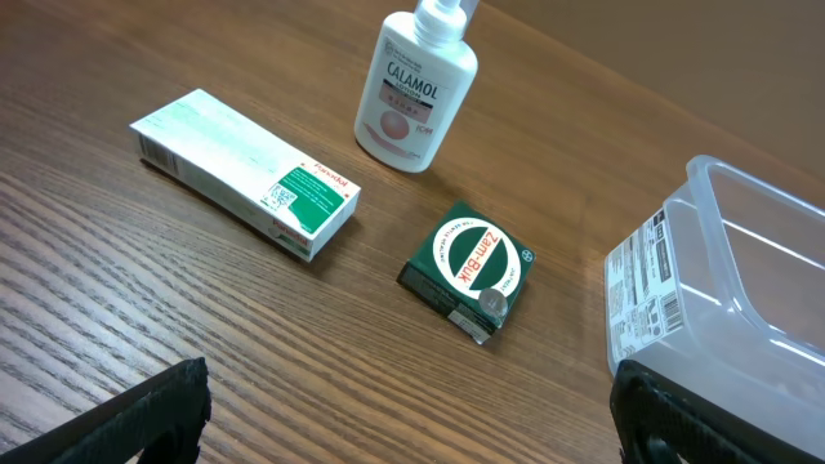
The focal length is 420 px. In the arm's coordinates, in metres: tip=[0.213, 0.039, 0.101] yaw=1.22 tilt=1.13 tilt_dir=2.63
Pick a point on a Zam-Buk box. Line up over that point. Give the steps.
Zam-Buk box: at (469, 270)
Spot straight below the gripper: (326, 461)
Gap right in the image ~ 0.066 m
Gap up in the image ~ 0.099 m
Image right, in the arm's axes = (cos(yaw), sin(yaw)) = (cos(1.22), sin(1.22)) = (0.344, 0.939)
Image up, in the arm's axes = (-sin(yaw), cos(yaw)) = (-0.939, 0.344)
Move = gap right * image right + gap up * image up = 0.066 * (0.344, 0.939) + 0.099 * (-0.939, 0.344) = (-0.070, 0.096) m
New position = tip + move = (0.213, 0.039) + (-0.070, 0.096) = (0.143, 0.135) m
Length of the move = sqrt((-0.070)**2 + 0.096**2) = 0.119 m
Lined up already (within 0.02 m)? 0.119 >= 0.02, so no
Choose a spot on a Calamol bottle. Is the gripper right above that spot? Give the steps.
Calamol bottle: at (415, 96)
Spot straight below the gripper: (326, 461)
Gap right in the image ~ 0.019 m
Gap up in the image ~ 0.191 m
Image right, in the arm's axes = (cos(yaw), sin(yaw)) = (cos(1.22), sin(1.22)) = (0.344, 0.939)
Image up, in the arm's axes = (-sin(yaw), cos(yaw)) = (-0.939, 0.344)
Move = gap right * image right + gap up * image up = 0.019 * (0.344, 0.939) + 0.191 * (-0.939, 0.344) = (-0.173, 0.084) m
New position = tip + move = (0.213, 0.039) + (-0.173, 0.084) = (0.040, 0.123) m
Length of the move = sqrt((-0.173)**2 + 0.084**2) = 0.192 m
Lined up (within 0.02 m)? 0.192 >= 0.02, so no
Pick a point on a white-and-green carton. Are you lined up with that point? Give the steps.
White-and-green carton: at (245, 174)
Spot straight below the gripper: (326, 461)
Gap right in the image ~ -0.065 m
Gap up in the image ~ 0.131 m
Image right, in the arm's axes = (cos(yaw), sin(yaw)) = (cos(1.22), sin(1.22)) = (0.344, 0.939)
Image up, in the arm's axes = (-sin(yaw), cos(yaw)) = (-0.939, 0.344)
Move = gap right * image right + gap up * image up = -0.065 * (0.344, 0.939) + 0.131 * (-0.939, 0.344) = (-0.145, -0.016) m
New position = tip + move = (0.213, 0.039) + (-0.145, -0.016) = (0.068, 0.023) m
Length of the move = sqrt((-0.145)**2 + (-0.016)**2) = 0.146 m
Lined up (within 0.02 m)? 0.146 >= 0.02, so no
